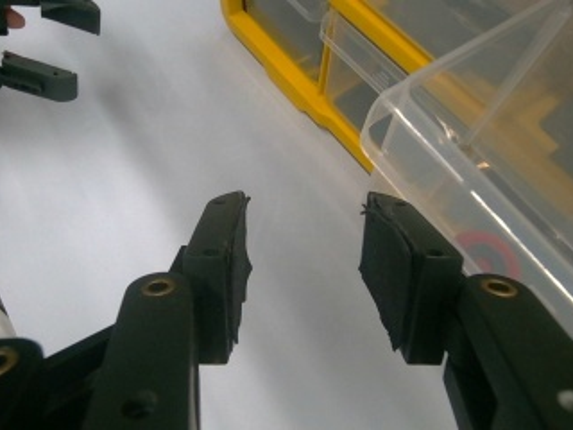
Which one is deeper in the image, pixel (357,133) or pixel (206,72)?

pixel (206,72)

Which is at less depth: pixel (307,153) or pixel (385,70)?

pixel (385,70)

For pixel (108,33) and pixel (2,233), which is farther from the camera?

pixel (108,33)

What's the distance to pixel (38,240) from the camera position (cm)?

28 cm

